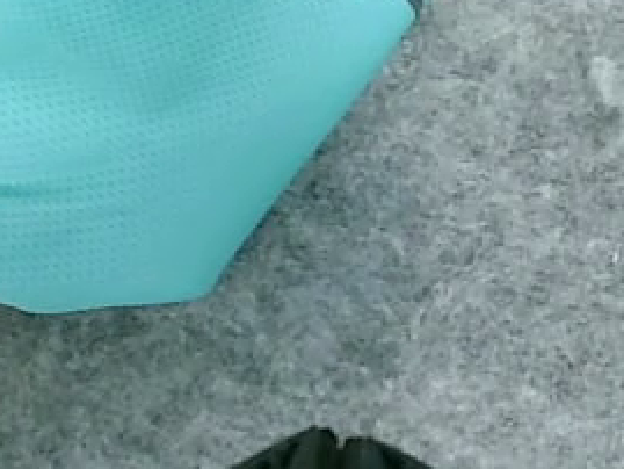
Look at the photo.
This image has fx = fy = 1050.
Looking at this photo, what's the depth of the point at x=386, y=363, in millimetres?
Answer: About 193 millimetres.
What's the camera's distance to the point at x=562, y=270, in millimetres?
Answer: About 193 millimetres.
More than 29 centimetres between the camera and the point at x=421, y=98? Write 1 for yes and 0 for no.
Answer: 0
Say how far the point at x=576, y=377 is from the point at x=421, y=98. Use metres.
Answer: About 0.062 metres.
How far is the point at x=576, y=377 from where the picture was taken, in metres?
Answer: About 0.188 metres.
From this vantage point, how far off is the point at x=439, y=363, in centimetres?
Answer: About 19.2 centimetres.
